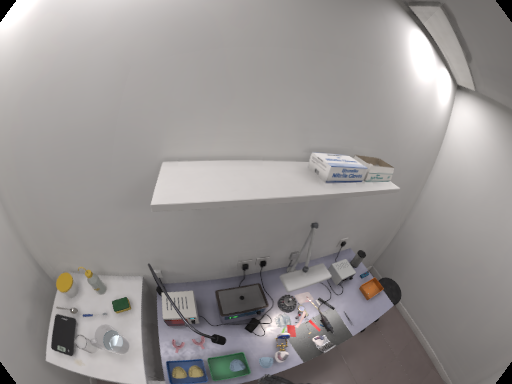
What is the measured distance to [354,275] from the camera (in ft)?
3.79

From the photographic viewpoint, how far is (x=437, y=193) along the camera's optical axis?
126.2 centimetres

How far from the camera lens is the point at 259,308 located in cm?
78.5

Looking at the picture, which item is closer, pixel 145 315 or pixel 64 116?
pixel 64 116

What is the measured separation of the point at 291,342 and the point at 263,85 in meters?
1.17

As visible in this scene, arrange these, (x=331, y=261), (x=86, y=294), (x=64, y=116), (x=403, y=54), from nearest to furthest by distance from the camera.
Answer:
(x=64, y=116), (x=403, y=54), (x=86, y=294), (x=331, y=261)

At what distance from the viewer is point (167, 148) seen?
0.55 m

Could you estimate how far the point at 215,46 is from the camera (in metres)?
0.41

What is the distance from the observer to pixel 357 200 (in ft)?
3.41

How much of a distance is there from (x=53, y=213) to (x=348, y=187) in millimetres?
1257

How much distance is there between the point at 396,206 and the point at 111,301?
2201 mm

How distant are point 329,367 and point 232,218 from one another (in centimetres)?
172.6

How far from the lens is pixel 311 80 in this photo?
1.827 ft

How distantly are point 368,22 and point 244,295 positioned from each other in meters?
1.41

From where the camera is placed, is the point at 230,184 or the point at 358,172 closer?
the point at 230,184

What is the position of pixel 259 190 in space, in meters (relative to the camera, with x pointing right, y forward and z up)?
(0.009, 0.495, 0.004)

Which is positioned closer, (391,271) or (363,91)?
(363,91)

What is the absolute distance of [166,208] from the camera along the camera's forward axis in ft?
1.29

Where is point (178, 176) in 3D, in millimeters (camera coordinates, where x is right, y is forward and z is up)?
(-221, 495, 44)

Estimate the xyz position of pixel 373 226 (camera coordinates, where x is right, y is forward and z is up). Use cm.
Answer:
(101.4, 135.5, -29.8)

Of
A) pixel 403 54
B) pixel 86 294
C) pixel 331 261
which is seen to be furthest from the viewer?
pixel 331 261

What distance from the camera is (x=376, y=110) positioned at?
0.71 meters

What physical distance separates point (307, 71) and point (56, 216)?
121.1 cm
